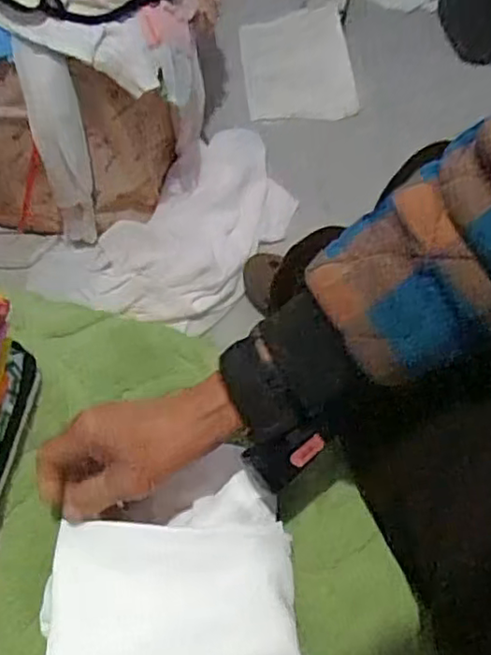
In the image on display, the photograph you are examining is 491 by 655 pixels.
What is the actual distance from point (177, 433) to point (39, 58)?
25.57 inches

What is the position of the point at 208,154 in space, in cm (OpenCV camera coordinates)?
(-7.1, -28.9, 115.9)

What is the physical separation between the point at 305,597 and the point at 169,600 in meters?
0.103

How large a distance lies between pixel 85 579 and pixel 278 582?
0.396ft

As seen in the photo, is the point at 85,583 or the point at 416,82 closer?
the point at 85,583

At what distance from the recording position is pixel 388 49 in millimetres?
1465

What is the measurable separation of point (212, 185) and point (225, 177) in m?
0.029

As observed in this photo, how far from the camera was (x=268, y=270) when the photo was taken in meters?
0.993

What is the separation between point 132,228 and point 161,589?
802 mm

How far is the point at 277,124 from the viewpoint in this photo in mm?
1263

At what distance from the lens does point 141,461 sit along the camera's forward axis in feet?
1.180

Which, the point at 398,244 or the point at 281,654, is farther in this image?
the point at 281,654

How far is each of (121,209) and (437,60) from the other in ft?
2.540

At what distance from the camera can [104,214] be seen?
1058mm

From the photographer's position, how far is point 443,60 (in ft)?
4.699

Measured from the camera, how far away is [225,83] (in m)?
1.325

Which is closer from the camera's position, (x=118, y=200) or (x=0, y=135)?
(x=0, y=135)

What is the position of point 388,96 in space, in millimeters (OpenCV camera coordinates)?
(275, -442, 1376)

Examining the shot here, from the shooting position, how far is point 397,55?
1468 millimetres

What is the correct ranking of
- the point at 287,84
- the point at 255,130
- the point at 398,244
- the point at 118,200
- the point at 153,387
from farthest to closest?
the point at 287,84, the point at 255,130, the point at 118,200, the point at 153,387, the point at 398,244

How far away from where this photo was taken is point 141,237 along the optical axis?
1095mm

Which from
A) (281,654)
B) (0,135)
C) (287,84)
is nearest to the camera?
(281,654)

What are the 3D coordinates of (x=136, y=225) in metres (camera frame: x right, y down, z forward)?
(-0.190, -0.165, 1.098)
